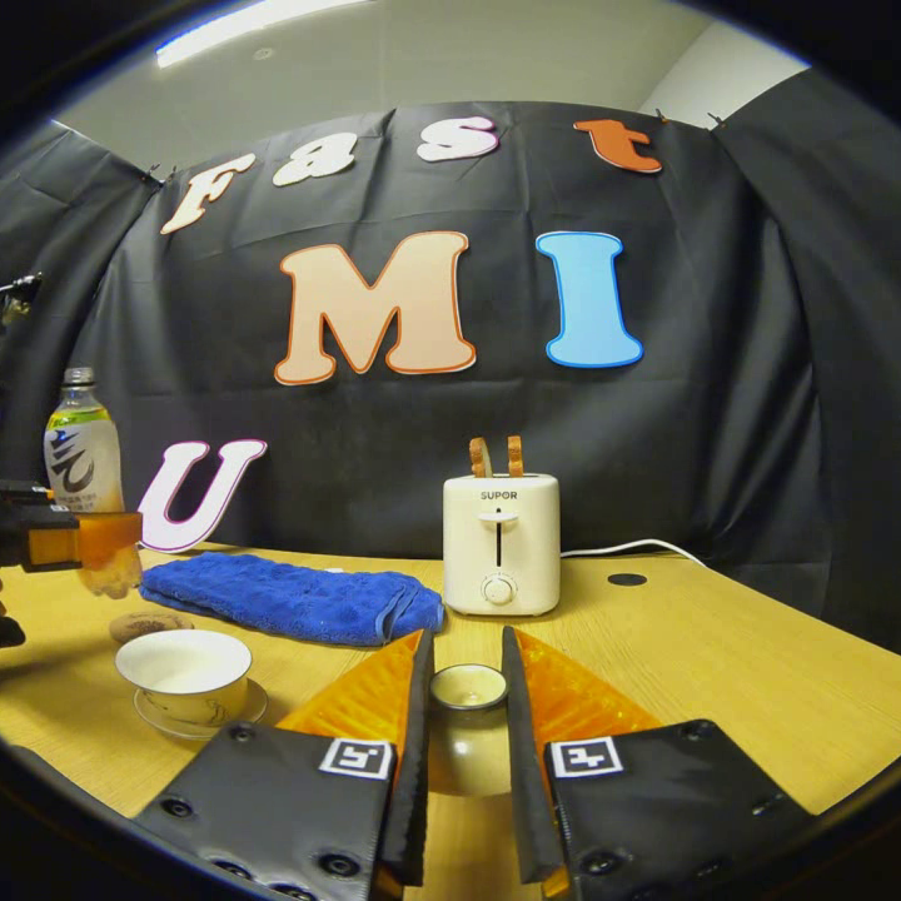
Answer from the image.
Knock the teacup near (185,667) into the white toaster: which way does the white toaster go on camera, right or left?
Right.

If the image is revealed gradually from the bottom up, which of the white toaster or the teacup appears last?
The white toaster.

With a gradient filter shading the lower part of the frame, which of the teacup or the white toaster receives heavier shading?
The teacup.

Where would you grab the teacup, its left or right side, to pull it out toward the nearest side edge of the image?
Left.

